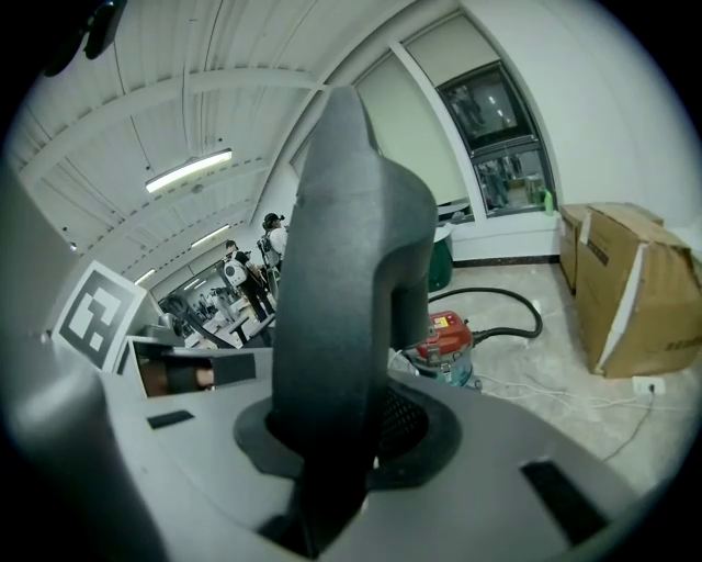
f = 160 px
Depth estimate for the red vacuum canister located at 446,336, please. 58.4 cm, roughly.
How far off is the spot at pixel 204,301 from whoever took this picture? The spot at pixel 204,301 sits about 440.1 cm away.
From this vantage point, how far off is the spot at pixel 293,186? About 275.1 cm from the camera.
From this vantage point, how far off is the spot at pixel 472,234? The camera is 139.2 cm from the spot at pixel 472,234.
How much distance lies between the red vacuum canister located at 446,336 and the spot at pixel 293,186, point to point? I'd say 332.1 cm.
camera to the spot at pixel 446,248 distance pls Its depth is about 133.6 cm.
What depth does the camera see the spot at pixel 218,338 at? Roughly 83.0 cm from the viewpoint.
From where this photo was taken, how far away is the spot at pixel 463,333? Maybe 57.9 cm.
